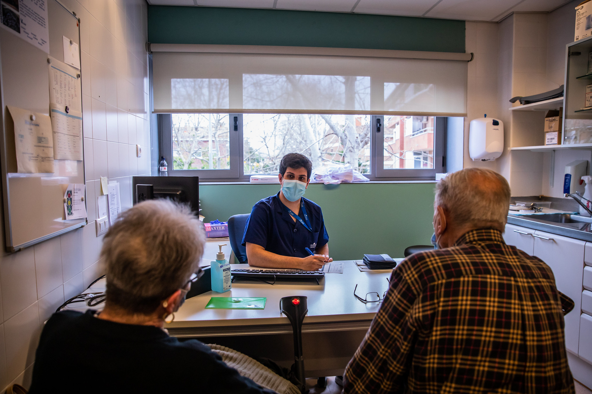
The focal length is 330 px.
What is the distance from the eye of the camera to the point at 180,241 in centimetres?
76

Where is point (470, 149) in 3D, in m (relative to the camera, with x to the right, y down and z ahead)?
(1.81, -0.49, 3.44)

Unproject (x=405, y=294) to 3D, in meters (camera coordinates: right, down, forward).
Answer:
(0.29, 0.26, 0.87)

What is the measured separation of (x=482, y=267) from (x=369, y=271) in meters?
1.01

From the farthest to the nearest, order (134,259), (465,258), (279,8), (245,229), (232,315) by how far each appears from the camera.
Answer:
1. (279,8)
2. (245,229)
3. (232,315)
4. (465,258)
5. (134,259)

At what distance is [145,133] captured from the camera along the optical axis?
295 centimetres

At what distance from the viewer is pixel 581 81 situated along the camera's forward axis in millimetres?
2551

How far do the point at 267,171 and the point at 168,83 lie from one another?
128cm

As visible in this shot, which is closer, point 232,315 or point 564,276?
point 232,315

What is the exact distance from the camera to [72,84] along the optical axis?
5.34 feet

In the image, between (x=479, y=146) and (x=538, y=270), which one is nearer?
(x=538, y=270)

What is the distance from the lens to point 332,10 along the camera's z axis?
3213mm

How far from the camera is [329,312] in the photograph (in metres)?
1.33

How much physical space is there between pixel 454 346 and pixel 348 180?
2606 mm

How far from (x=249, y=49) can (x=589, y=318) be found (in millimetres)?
3325

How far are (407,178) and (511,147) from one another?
103 centimetres

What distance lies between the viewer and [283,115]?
138 inches

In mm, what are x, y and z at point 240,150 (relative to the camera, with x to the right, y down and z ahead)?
(-584, -483, 3463)

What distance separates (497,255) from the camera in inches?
34.9

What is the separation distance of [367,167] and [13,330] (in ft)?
10.4

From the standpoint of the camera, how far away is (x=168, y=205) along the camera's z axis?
83 centimetres

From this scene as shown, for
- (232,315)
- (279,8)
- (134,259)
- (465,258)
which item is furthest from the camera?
(279,8)

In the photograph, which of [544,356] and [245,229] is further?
[245,229]
